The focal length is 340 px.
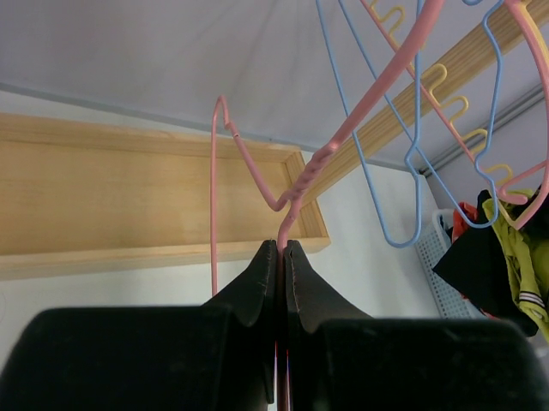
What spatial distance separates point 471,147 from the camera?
0.983 metres

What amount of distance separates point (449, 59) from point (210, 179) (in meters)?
0.428

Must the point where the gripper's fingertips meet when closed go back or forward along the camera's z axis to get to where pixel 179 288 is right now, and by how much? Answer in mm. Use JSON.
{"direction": "forward", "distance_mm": 386}

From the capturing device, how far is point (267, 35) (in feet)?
1.902

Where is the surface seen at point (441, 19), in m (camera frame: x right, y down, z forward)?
(0.297, -0.343, 0.606)

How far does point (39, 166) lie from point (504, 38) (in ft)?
2.123

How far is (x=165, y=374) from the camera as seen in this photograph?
0.030 meters

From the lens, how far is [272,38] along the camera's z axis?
58.5 centimetres

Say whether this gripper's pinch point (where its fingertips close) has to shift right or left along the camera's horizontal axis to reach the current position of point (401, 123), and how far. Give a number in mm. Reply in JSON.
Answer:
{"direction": "right", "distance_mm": 180}

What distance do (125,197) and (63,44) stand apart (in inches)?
10.27

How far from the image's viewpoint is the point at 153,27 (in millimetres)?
531

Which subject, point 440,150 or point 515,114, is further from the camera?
point 440,150

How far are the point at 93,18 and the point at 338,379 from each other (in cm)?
62.9

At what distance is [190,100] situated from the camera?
68.0 centimetres

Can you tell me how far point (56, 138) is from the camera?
1.756 feet

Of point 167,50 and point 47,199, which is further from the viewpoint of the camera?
point 167,50

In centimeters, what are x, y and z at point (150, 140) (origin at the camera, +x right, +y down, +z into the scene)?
(-23.0, -11.7, 59.9)

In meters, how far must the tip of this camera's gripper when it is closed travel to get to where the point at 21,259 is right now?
0.414

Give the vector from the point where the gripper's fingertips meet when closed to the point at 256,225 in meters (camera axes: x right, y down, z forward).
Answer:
(-0.044, 0.019, 0.508)

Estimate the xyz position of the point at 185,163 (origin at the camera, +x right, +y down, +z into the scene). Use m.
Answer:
(-0.181, -0.082, 0.649)

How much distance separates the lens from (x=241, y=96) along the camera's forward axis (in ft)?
2.275

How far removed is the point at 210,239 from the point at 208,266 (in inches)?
2.35

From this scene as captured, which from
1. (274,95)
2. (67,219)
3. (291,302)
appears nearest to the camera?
(291,302)

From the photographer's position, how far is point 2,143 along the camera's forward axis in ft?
1.664

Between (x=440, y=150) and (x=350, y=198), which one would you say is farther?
(x=440, y=150)

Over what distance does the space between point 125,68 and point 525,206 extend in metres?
0.787

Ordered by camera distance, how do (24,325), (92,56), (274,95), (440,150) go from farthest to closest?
1. (440,150)
2. (274,95)
3. (92,56)
4. (24,325)
